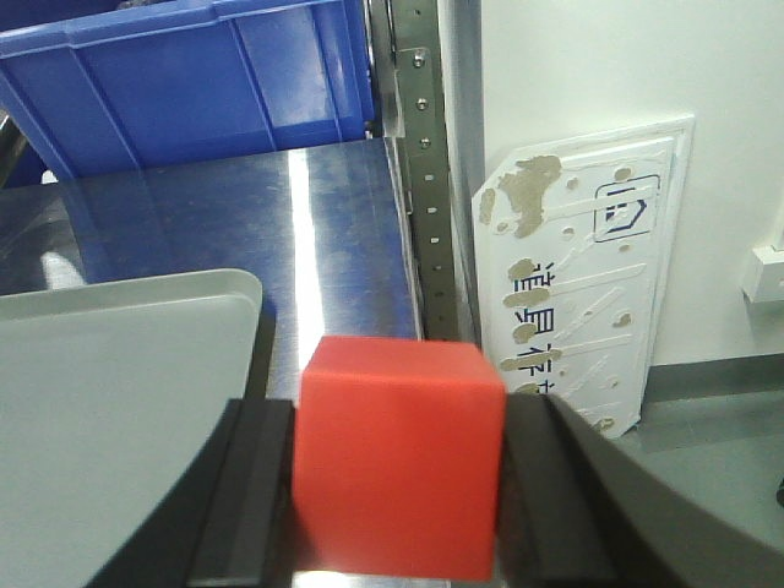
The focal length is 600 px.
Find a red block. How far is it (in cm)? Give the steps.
Location: (398, 479)
Edge pixels: (294, 451), (500, 464)
Size in the image = √((500 - 294)² + (464 - 451)²) = 206 px
Actual size ≈ 3.2 cm
Distance from the camera = focal length · actual size / size in the image = 600 · 3.2 / 206 = 9.3 cm
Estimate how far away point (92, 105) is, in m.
0.557
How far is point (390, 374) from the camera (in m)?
0.095
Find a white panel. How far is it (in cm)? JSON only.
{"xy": [588, 295], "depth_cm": 99.3}
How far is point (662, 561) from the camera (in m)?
0.065
